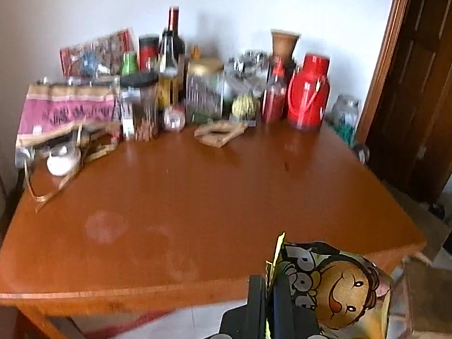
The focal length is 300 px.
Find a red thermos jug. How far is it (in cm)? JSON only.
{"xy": [307, 97], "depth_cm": 68.9}
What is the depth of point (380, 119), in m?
2.015
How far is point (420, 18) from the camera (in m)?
1.412
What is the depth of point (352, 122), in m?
1.093
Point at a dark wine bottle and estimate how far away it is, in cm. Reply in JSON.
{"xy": [177, 40], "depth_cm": 65.1}
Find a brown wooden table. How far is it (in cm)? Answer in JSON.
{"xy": [193, 208], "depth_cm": 48.6}
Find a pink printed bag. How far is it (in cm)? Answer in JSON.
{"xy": [66, 117], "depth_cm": 55.5}
